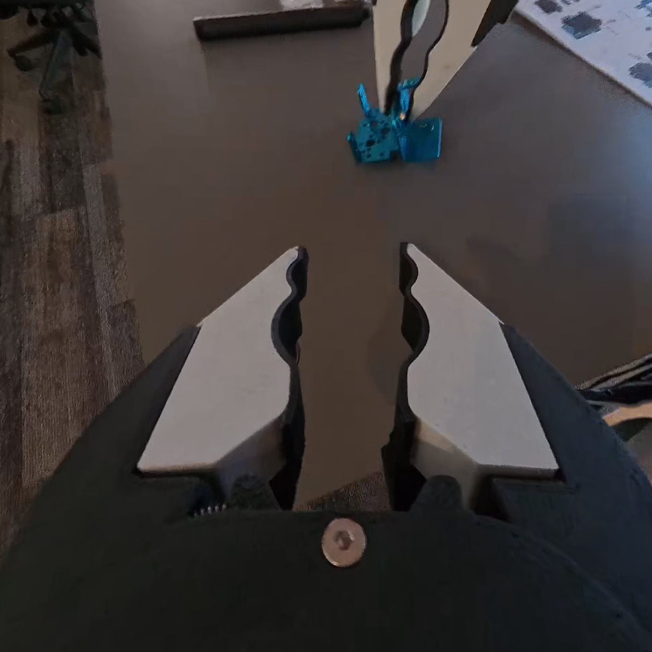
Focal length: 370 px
Input: Looking at this photo, what's the depth of point x=335, y=124? [cm]
Output: About 27.8 centimeters
Input: Looking at this photo, what's the depth of point x=39, y=39? [cm]
Output: About 173.1 centimeters
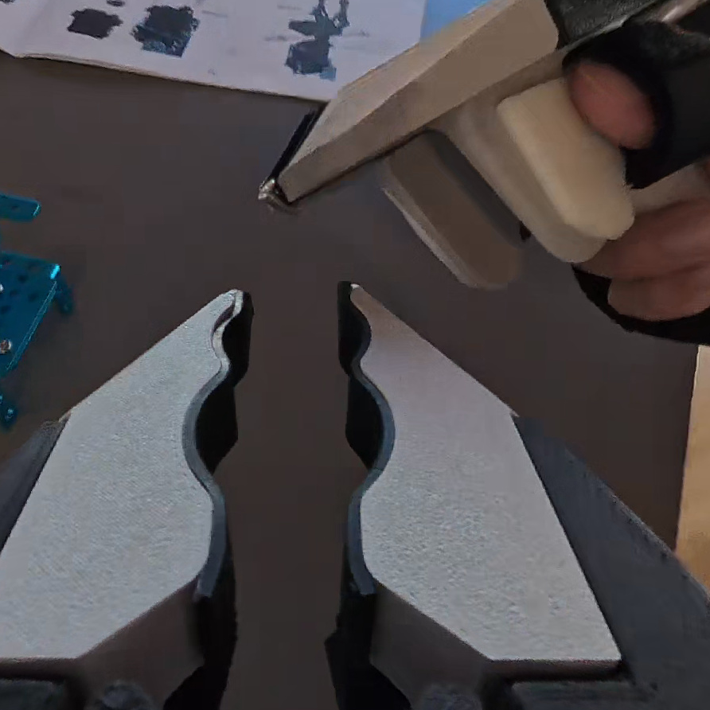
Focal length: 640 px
Input: Looking at this photo, what's the depth of point x=635, y=17? [cm]
Output: About 14.4 centimeters
Input: Looking at this photo, what's the depth of point x=376, y=60? [cm]
Output: About 34.8 centimeters
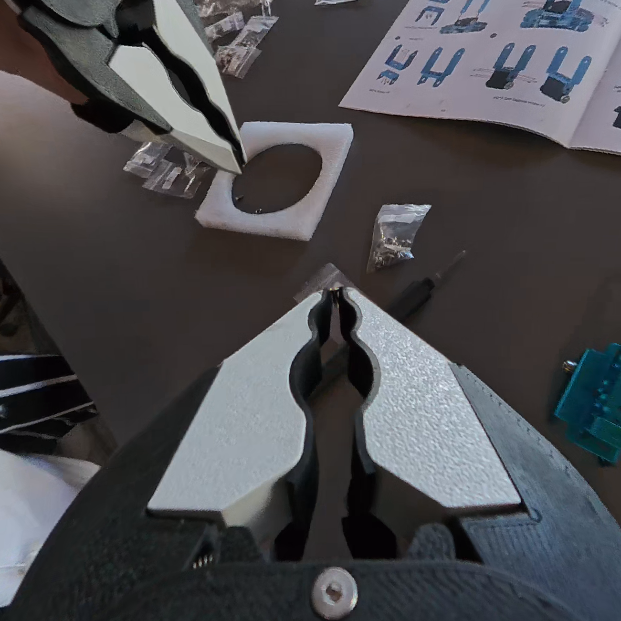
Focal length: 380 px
Input: Looking at this photo, what's the depth of point x=107, y=388? [cm]
Output: About 33.3 centimeters
Input: Looking at this photo, what's the depth of point x=72, y=489? [cm]
Output: About 31.4 centimeters
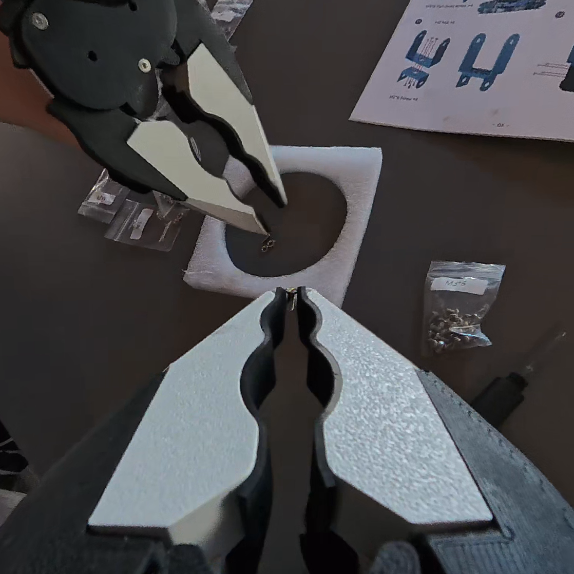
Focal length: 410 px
Input: Looking at this photo, what's the depth of point x=319, y=144? [cm]
Output: About 32.2 centimeters
Input: Looking at this photo, what's the depth of point x=298, y=435? [cm]
Output: About 23.8 centimeters
